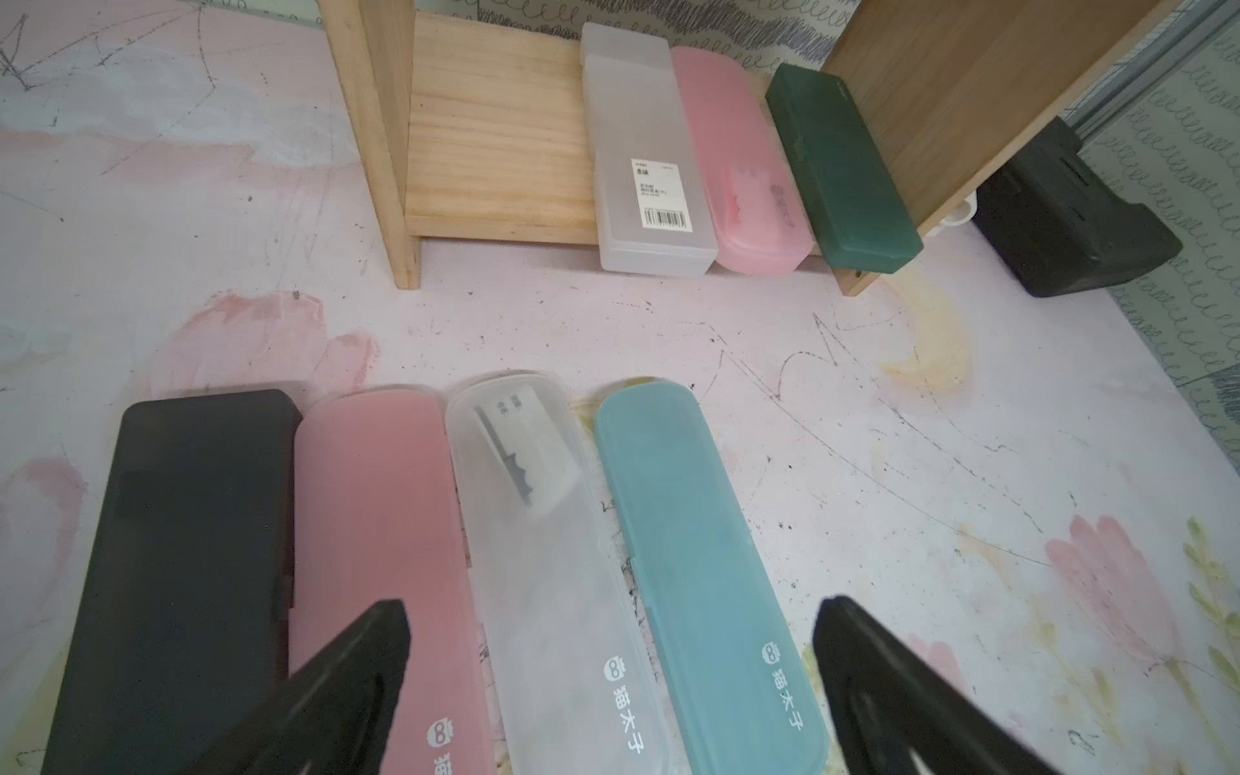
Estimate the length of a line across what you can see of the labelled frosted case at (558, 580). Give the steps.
True size ≈ 8.2 cm
Endpoints: (475, 599), (618, 567)
Size in the image = √((618 - 475)² + (599 - 567)²) = 147 px
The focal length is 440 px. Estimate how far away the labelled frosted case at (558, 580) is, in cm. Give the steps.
Distance = focal length × true size / size in the image = 440 × 8.2 / 147 = 24.5 cm
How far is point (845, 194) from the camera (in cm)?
32.7
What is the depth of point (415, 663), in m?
0.200
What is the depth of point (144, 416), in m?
0.211
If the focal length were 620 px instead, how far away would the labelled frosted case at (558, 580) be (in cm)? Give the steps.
Distance = focal length × true size / size in the image = 620 × 8.2 / 147 = 34.6 cm
